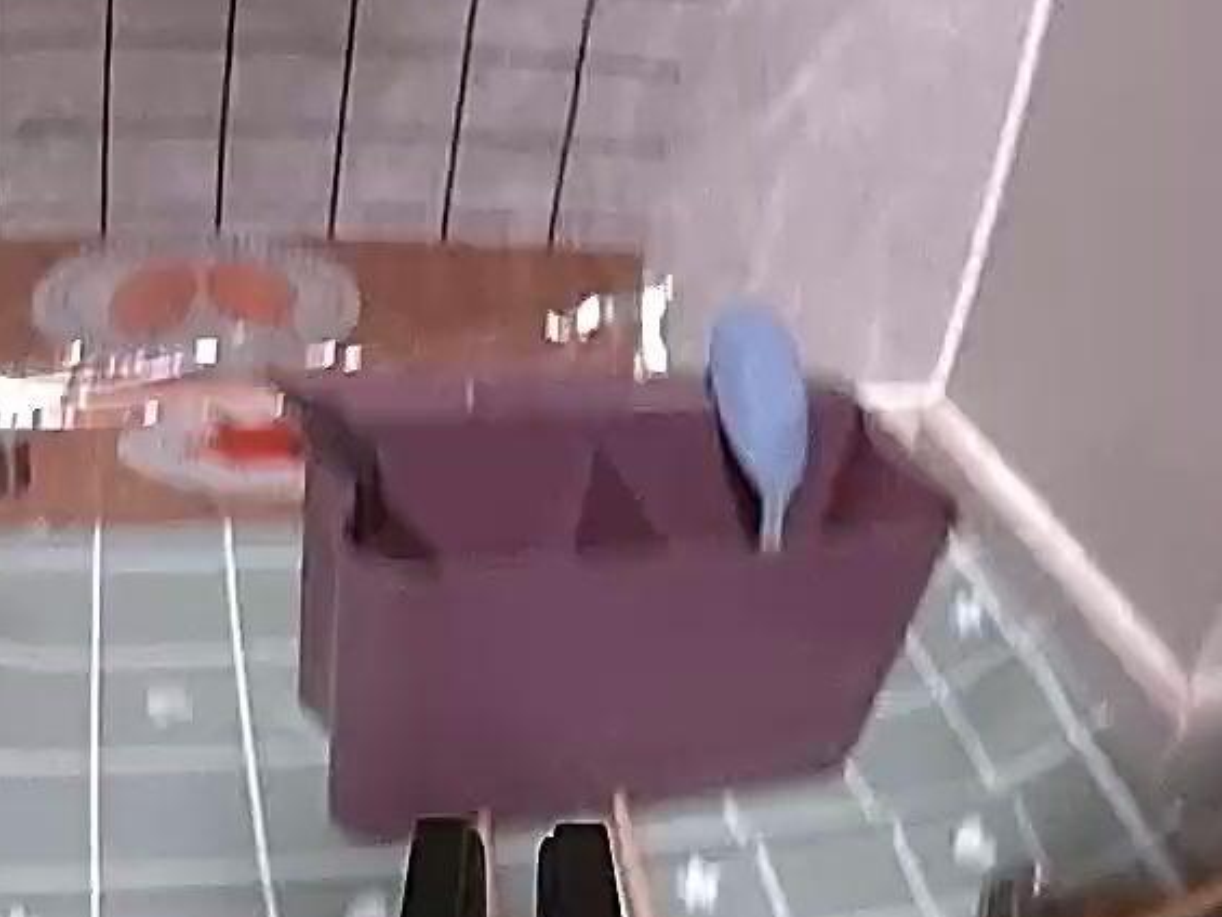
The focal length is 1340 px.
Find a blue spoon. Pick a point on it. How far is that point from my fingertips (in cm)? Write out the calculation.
Where the fingertips would meet: pixel (499, 858), depth ≈ 13.1 cm
Blue spoon: pixel (753, 360), depth ≈ 42.0 cm
Forward = object depth − fingertip depth = 42.0 − 13.1 = 28.9 cm
Right of the fingertips ≈ 8.1 cm
Down from the fingertips ≈ -8.3 cm
Straight-line distance = √(forward² + right² + down²) = √(28.9² + 8.1² + (-8.3)²) = 31.1 cm
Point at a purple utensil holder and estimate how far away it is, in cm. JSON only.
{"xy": [550, 613], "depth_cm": 35.1}
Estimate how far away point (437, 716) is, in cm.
36.3
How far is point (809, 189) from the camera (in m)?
0.50
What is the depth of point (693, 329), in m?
0.52
